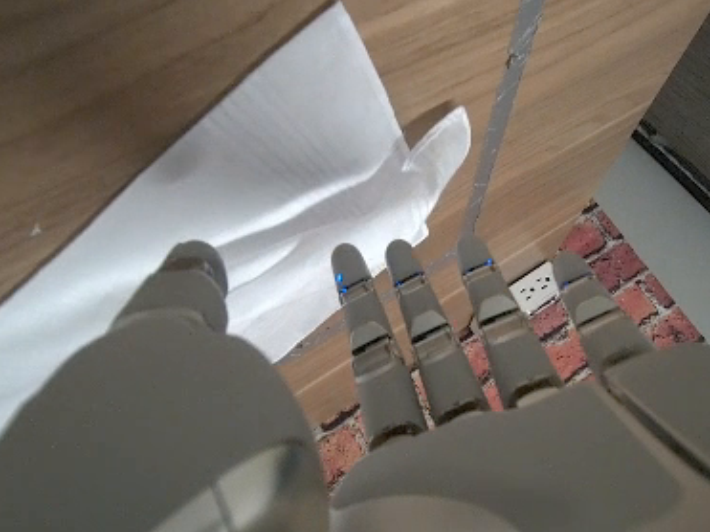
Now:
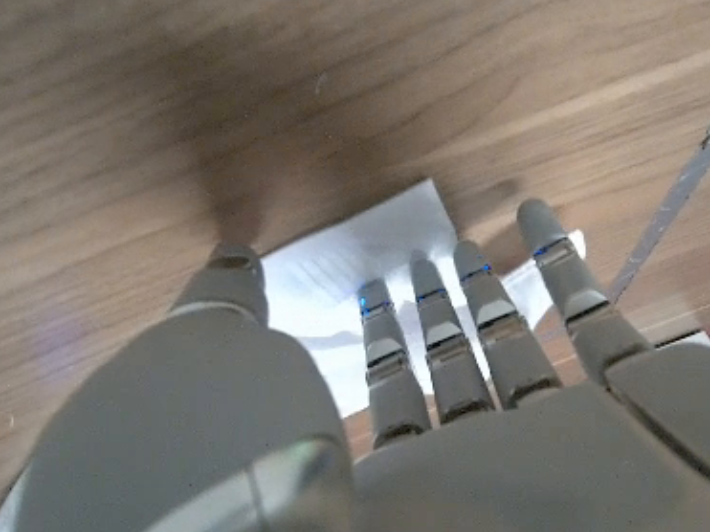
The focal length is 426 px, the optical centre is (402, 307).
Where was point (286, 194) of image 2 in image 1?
[141, 100]
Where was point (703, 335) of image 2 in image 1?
[549, 265]
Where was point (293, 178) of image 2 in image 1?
[147, 82]
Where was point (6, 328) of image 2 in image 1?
out of view
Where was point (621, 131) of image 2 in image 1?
[442, 46]
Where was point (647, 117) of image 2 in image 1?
[460, 34]
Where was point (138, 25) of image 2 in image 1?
out of view
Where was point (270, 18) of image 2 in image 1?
out of view
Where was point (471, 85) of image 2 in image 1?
out of view
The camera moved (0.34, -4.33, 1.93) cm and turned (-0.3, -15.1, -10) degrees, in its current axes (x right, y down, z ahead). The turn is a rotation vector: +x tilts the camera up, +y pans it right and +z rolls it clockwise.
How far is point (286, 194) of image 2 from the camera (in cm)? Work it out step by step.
Same point in image 1: (141, 100)
Lens distortion: small, but non-square pixels can throw off triangulation
Depth by eye ≈ 14.9 cm
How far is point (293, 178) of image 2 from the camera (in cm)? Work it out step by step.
Same point in image 1: (147, 82)
Lens distortion: small, but non-square pixels can throw off triangulation
Depth by eye ≈ 14.4 cm
